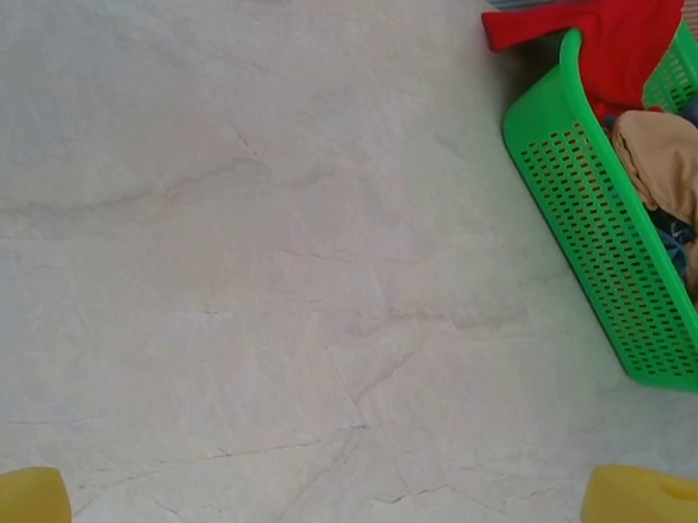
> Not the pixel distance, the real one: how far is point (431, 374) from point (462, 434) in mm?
51 mm
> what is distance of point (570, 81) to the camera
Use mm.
429 mm
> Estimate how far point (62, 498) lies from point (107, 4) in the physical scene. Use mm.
312 mm
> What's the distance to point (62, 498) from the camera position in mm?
89 mm
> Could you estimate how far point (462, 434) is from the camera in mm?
402 mm
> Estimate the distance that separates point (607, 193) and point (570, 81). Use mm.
92 mm
